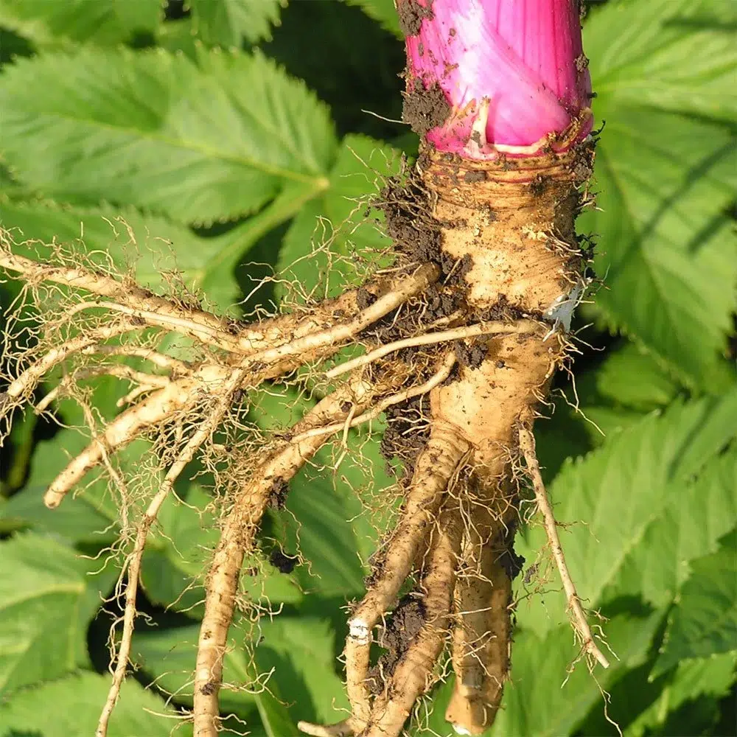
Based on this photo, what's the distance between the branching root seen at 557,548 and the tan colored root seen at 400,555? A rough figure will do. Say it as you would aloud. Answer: forty-two millimetres
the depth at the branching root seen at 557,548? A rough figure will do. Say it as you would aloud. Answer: three hundred twenty-six millimetres
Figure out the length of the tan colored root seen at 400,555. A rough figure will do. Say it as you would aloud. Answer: eighty millimetres
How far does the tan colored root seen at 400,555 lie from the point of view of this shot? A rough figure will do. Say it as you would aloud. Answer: three hundred twenty-four millimetres
